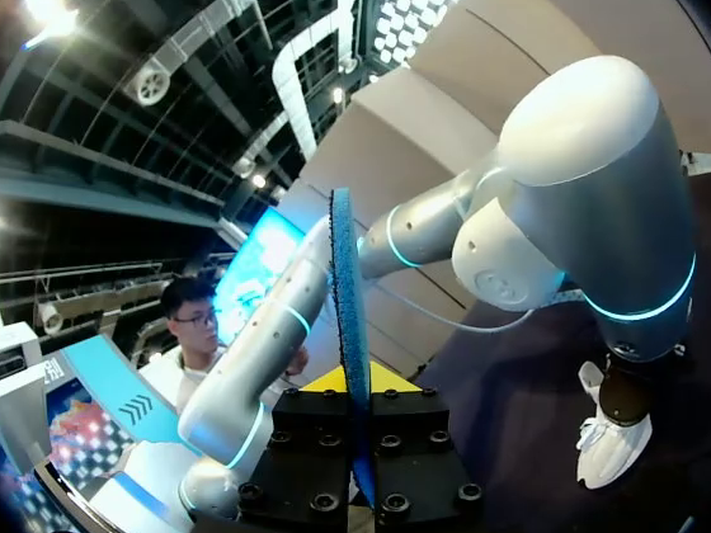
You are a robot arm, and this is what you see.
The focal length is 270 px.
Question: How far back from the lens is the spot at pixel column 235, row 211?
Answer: Close to 7.22 m.

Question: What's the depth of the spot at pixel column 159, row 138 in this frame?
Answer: Somewhere near 4.07 m.

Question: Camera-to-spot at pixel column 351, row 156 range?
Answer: That's 1.74 m.

